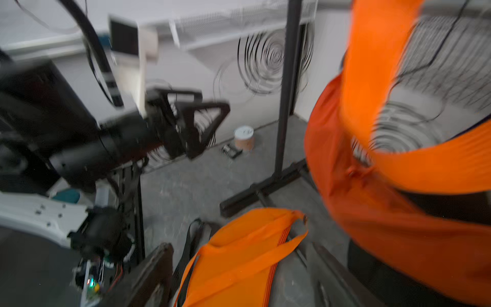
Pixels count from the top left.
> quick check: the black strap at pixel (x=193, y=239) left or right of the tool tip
Left
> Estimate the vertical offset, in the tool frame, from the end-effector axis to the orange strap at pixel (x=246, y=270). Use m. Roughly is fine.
Down: 0.29 m
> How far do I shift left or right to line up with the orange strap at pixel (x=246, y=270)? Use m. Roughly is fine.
Right: 0.01 m
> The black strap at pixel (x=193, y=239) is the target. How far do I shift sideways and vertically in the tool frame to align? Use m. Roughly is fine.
Left: 0.12 m, down: 0.29 m
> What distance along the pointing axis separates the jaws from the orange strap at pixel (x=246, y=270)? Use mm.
Approx. 161 mm
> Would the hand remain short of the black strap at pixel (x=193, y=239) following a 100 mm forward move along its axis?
Yep
